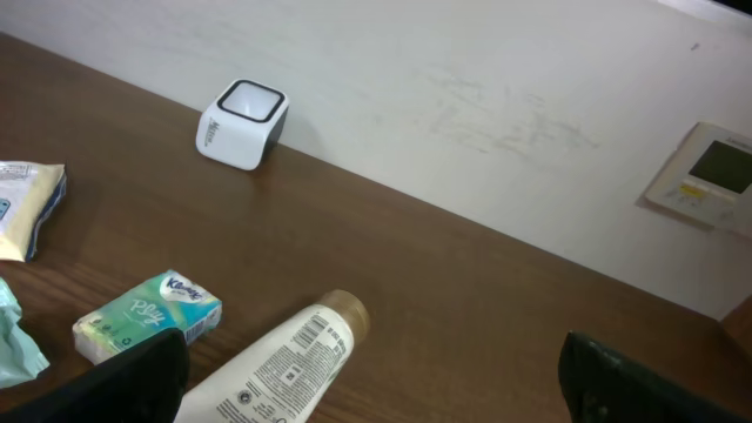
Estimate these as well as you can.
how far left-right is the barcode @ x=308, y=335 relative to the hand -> left 4.5 centimeters
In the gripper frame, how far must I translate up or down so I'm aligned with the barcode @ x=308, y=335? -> down 11.4 centimeters
